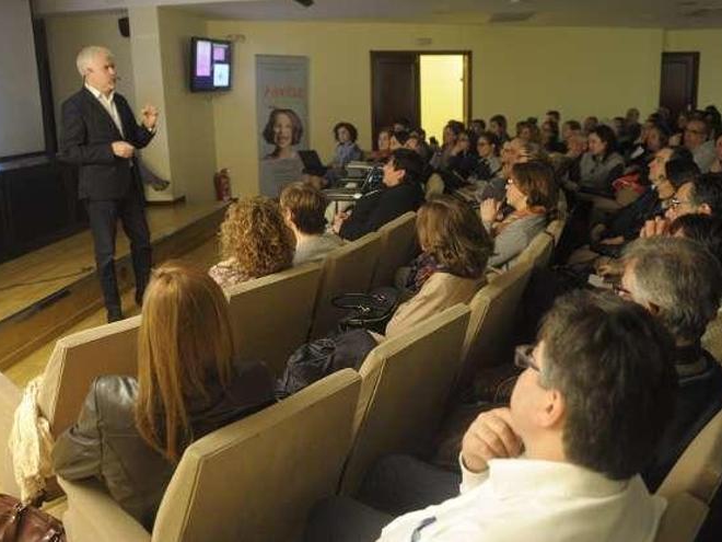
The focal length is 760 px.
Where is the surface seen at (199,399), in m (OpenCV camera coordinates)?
(-0.35, 0.28, 1.64)

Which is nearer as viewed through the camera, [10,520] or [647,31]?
[10,520]

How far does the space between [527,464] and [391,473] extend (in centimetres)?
85

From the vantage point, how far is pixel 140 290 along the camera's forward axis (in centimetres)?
508

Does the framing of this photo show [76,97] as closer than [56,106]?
Yes

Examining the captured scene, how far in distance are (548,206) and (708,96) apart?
10.8 m

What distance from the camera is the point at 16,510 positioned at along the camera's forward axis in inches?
85.2

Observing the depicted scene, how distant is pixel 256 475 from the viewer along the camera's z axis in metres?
1.52

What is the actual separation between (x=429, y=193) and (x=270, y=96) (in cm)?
501

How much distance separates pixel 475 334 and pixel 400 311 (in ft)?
1.22

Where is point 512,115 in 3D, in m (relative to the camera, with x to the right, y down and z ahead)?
(2.34, -2.40, 11.69)

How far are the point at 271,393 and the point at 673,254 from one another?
3.43 feet

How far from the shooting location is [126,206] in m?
4.77

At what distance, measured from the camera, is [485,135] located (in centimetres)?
787

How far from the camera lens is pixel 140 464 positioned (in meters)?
1.71

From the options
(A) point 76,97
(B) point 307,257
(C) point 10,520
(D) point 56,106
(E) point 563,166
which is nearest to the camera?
(C) point 10,520

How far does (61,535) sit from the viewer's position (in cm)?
211

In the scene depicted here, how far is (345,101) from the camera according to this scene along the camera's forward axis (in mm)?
10668

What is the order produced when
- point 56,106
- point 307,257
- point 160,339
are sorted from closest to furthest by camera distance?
point 160,339, point 307,257, point 56,106

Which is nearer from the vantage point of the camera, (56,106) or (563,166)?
(563,166)

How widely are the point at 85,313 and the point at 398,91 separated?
6714 millimetres

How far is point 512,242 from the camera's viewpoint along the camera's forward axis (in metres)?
3.87

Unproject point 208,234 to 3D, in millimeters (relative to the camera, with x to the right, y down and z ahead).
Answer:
(-1681, -398, 8382)
